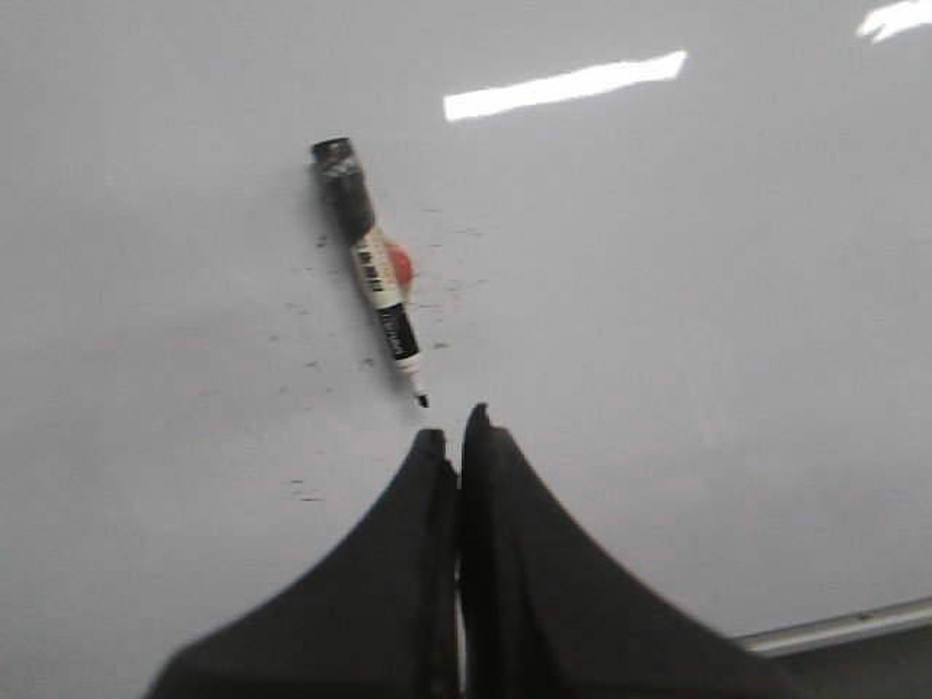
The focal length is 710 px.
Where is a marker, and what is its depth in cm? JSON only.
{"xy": [341, 171], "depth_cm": 32.9}
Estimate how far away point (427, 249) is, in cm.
37.1
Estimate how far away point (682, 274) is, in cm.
38.4
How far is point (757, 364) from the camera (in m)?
0.399
